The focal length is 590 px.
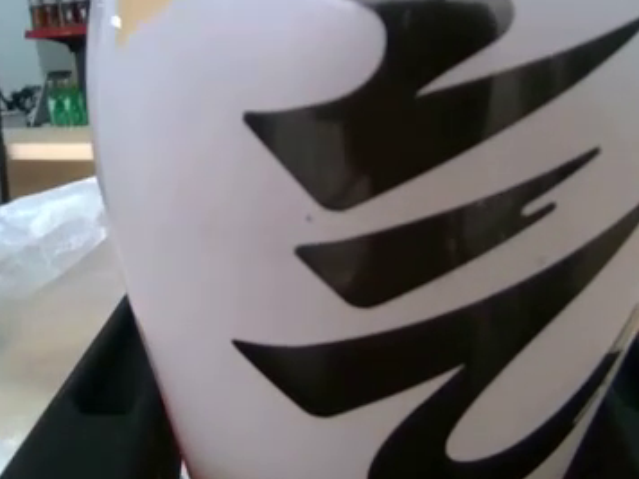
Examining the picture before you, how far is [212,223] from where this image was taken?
2.38 inches

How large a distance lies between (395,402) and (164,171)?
0.119 feet

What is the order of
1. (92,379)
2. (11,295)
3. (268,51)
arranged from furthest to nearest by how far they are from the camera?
1. (11,295)
2. (92,379)
3. (268,51)

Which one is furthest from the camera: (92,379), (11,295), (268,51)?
(11,295)

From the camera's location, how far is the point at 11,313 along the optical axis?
51.2cm

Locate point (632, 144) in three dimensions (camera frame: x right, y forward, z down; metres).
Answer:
(0.031, 0.058, -0.009)

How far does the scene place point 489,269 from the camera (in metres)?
0.06

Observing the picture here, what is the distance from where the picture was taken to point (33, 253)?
0.51 metres

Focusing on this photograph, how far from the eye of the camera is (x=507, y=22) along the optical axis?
51 mm

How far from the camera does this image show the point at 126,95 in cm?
6.1

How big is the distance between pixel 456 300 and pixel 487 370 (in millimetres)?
10

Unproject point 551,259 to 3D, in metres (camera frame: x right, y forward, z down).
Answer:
(0.024, 0.061, 0.002)

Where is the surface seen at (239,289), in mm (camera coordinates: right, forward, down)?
(-8, 63, 5)

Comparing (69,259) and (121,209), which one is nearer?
(121,209)

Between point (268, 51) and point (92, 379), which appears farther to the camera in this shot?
point (92, 379)

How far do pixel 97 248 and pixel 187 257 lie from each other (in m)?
0.49

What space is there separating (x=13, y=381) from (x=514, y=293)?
0.52 meters

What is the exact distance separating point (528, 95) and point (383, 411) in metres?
0.04

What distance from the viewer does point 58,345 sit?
53.9cm

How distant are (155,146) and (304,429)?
0.122ft

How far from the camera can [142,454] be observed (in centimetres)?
7.5

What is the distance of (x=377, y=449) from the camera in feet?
0.23
